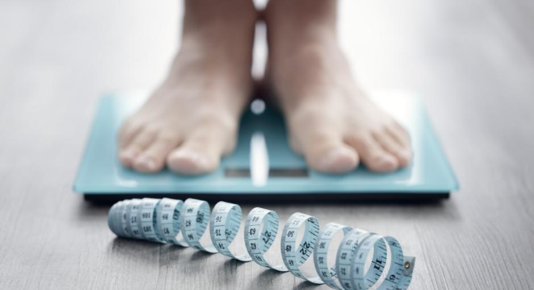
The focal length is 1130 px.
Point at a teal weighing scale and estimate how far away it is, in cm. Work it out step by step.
Pixel: (266, 162)
Edge pixels: (82, 162), (448, 165)
Size in the image = sqrt((448 - 82)**2 + (165 - 162)**2) = 366 px
Actual size ~ 30.0 cm
Depth = focal length * actual size / size in the image = 1130 * 30.0 / 366 = 92.6 cm
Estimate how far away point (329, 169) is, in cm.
91.7
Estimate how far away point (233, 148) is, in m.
0.96
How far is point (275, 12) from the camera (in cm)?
100.8
